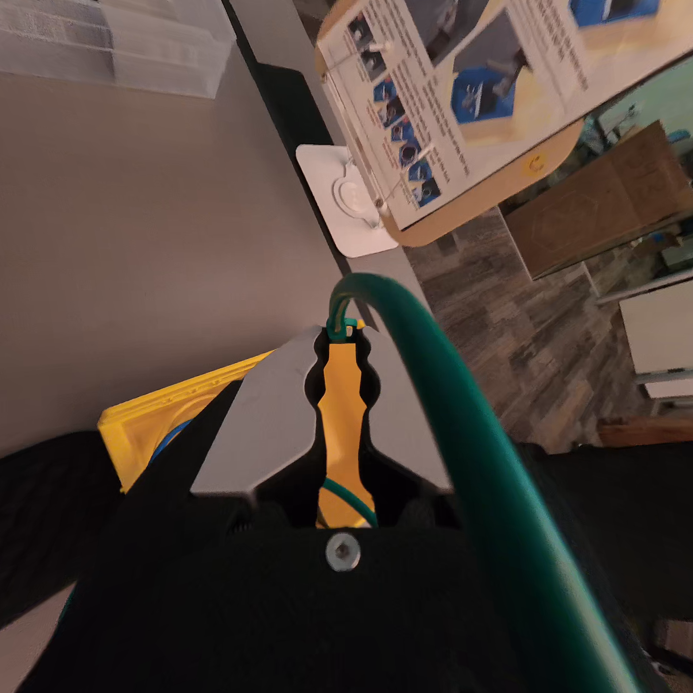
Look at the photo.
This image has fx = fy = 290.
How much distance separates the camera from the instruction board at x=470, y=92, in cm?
33.8 cm
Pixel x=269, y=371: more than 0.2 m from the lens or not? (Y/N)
N
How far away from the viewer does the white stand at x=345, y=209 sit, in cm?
55.3 cm
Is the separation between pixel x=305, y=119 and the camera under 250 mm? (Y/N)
N
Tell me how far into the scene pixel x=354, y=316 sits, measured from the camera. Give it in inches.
20.3 in
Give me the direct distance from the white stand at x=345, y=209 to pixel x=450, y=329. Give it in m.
1.369 m
